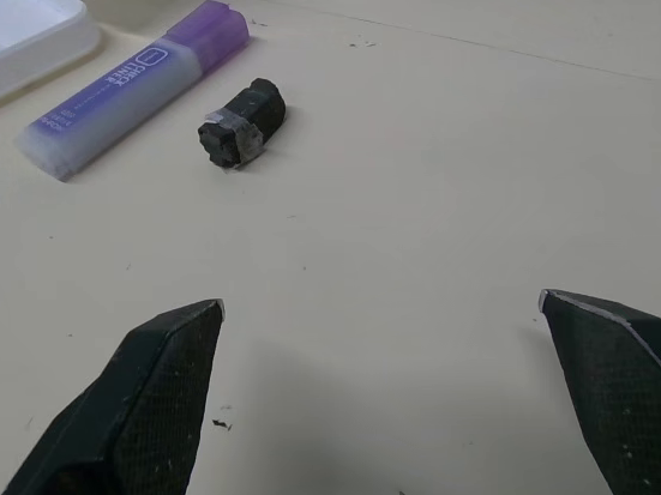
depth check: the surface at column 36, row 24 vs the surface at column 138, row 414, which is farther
surface at column 36, row 24
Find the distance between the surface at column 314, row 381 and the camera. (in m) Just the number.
0.111
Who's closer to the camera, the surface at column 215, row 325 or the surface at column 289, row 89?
surface at column 215, row 325
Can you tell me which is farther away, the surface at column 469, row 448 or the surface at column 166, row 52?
surface at column 166, row 52
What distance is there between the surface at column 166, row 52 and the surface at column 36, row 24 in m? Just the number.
0.083
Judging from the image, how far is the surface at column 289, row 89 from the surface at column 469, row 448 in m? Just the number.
0.169
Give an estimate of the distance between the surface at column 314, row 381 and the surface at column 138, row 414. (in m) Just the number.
0.055
